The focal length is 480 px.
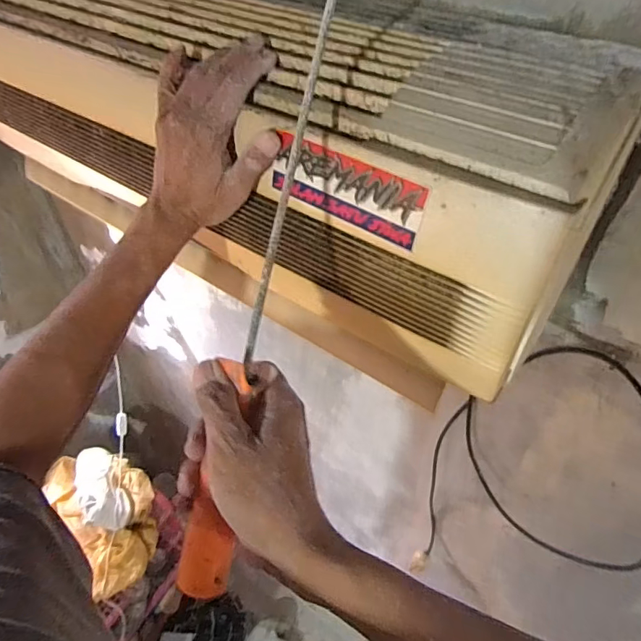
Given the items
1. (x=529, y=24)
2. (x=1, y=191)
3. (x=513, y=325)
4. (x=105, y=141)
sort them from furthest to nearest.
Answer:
(x=1, y=191) > (x=105, y=141) > (x=529, y=24) > (x=513, y=325)

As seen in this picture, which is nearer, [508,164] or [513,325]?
[508,164]

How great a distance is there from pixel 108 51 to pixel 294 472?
43.1cm

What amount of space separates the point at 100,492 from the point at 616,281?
1.344m

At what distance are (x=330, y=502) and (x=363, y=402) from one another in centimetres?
50.5

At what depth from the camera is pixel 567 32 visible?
0.373 metres

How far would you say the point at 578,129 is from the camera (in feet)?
0.889

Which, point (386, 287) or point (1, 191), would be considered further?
point (1, 191)

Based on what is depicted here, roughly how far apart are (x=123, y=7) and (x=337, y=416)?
75.5cm

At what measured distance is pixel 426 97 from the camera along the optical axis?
1.020ft

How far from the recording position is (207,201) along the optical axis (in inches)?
14.75

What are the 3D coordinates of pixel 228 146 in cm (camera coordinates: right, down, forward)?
(-7.2, -13.5, 37.2)

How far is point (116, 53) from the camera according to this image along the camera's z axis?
44.5 centimetres

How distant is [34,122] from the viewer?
0.564m

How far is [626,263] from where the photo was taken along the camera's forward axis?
448 mm

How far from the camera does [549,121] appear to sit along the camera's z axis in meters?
0.278

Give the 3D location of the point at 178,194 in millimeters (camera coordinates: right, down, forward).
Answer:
(-113, -100, 378)

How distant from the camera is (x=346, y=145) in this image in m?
0.323

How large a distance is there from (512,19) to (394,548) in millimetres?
1117

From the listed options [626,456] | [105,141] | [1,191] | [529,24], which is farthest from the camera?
[1,191]

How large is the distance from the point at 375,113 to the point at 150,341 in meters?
1.213

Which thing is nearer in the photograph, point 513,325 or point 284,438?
point 284,438

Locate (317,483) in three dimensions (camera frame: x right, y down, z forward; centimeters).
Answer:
(-0.7, 42.2, 123.5)
